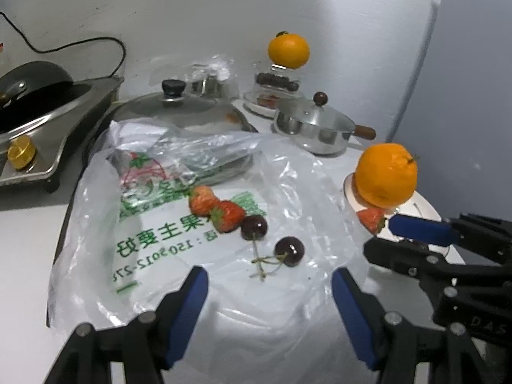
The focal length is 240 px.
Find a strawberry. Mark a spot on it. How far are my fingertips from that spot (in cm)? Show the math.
Where the fingertips would meet: pixel (268, 274), depth ≈ 13.1 cm
Strawberry: pixel (227, 214), depth ≈ 23.2 cm
Forward = object depth − fingertip depth = 23.2 − 13.1 = 10.1 cm
Right of the fingertips ≈ -4.0 cm
Down from the fingertips ≈ -3.3 cm
Straight-line distance = √(forward² + right² + down²) = √(10.1² + (-4.0)² + (-3.3)²) = 11.4 cm
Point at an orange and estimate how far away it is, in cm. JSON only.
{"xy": [385, 173], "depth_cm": 27.2}
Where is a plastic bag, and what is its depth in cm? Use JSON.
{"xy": [270, 353], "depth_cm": 16.2}
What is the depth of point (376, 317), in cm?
7.4
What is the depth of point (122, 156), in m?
0.215
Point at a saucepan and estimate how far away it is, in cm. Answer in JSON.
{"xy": [317, 128], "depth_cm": 37.8}
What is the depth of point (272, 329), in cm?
17.8
